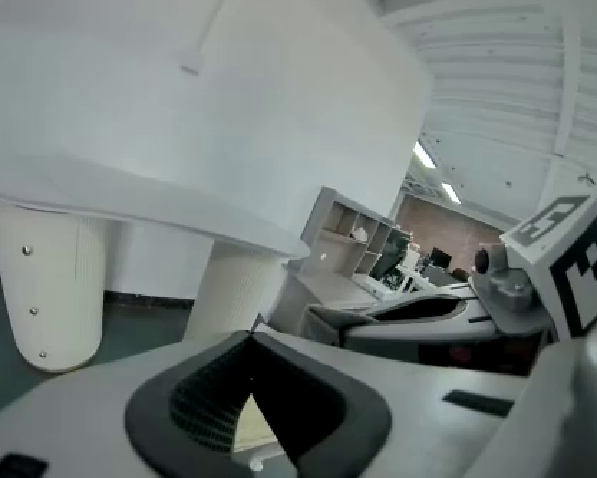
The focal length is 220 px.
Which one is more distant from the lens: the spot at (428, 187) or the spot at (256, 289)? Probably the spot at (428, 187).
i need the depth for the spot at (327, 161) 141.3 centimeters from the camera.
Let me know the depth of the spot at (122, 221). Approximately 81.9 centimeters.
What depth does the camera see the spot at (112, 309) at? It's about 90.2 centimeters away.
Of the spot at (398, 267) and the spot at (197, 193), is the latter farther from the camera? No
